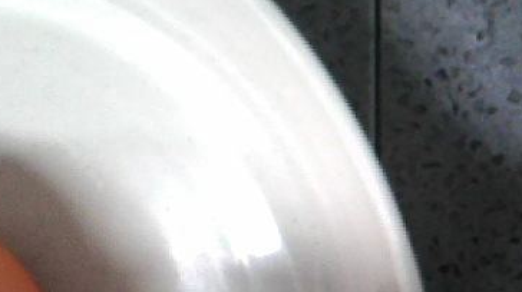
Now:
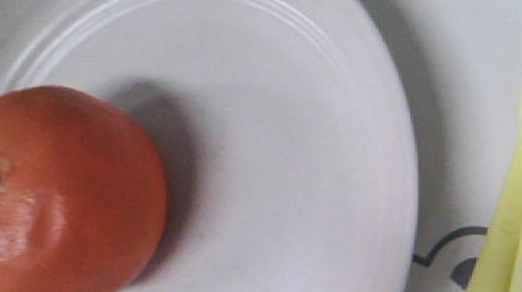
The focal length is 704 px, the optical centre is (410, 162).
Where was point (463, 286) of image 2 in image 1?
out of view
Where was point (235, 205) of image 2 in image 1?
out of view
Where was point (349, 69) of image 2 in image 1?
out of view
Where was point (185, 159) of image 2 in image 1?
out of view
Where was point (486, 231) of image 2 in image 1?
out of view
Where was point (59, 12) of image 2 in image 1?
out of view
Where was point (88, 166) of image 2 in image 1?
out of view
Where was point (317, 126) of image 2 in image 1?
out of view
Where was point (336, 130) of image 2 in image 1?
out of view
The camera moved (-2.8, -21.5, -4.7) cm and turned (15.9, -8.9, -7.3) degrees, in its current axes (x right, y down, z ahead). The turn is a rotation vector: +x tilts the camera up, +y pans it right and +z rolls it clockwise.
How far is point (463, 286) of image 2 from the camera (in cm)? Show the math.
In image 1: out of view, so can't triangulate
Depth ≈ 22.0 cm
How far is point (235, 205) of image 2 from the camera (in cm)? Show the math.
In image 1: out of view, so can't triangulate
Depth ≈ 24.9 cm
